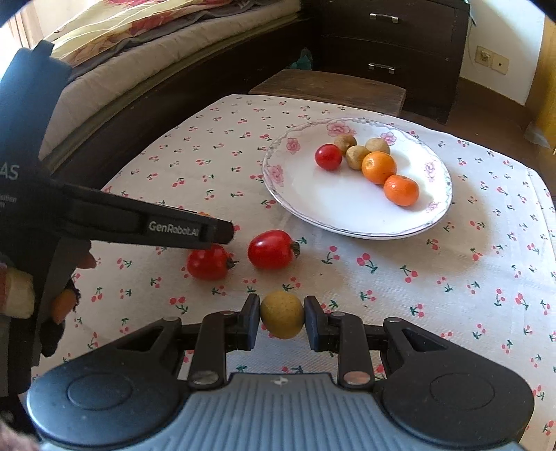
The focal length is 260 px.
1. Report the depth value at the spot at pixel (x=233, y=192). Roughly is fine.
~26 cm
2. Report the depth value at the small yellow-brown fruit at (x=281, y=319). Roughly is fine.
~13 cm
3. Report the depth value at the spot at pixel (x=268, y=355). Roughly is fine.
~17 cm
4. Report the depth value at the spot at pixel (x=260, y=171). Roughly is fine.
~28 cm
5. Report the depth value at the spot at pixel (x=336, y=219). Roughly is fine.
~22 cm
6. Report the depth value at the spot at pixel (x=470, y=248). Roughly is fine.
~19 cm
